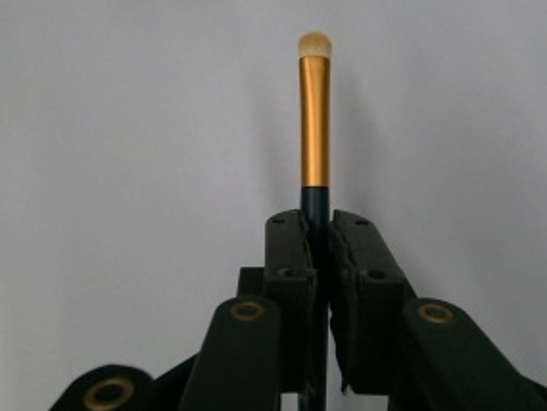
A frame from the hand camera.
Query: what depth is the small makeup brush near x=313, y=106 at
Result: Estimated at 91 millimeters.
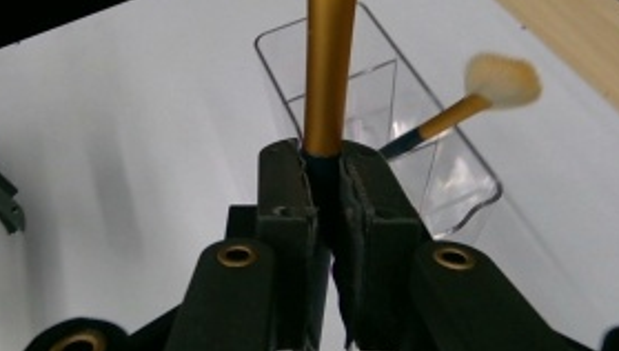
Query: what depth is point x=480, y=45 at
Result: Estimated at 362 millimeters.
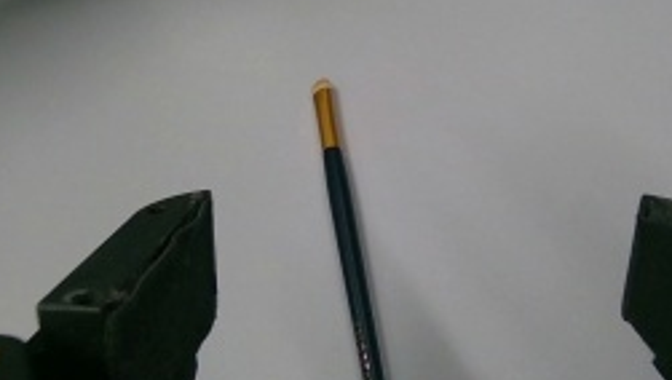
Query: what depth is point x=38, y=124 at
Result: Estimated at 286 millimeters.
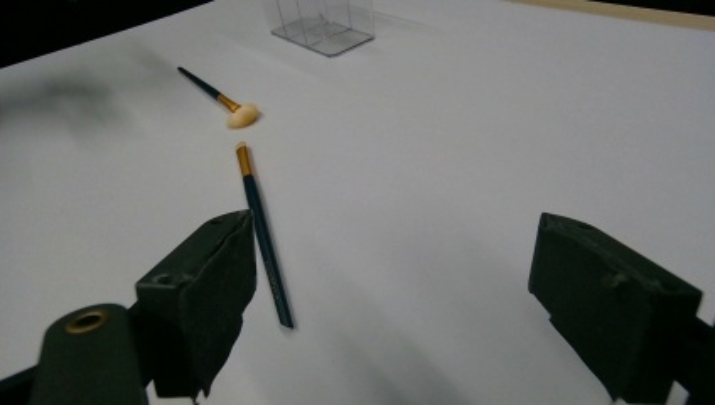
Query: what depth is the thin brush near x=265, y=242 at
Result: Estimated at 190 millimeters.
